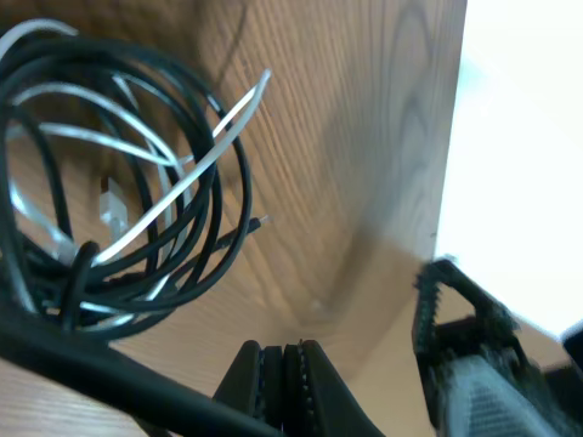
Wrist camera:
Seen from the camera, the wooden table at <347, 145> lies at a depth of 35.5 centimeters.
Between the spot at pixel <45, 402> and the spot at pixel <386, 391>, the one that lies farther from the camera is the spot at pixel <386, 391>.
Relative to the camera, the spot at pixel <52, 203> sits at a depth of 17.6 centimeters.
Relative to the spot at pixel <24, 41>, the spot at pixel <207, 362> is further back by 22.4 centimeters.
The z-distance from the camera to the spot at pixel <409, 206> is 60.9 centimeters.
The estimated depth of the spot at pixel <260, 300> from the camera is 37.7 centimeters.
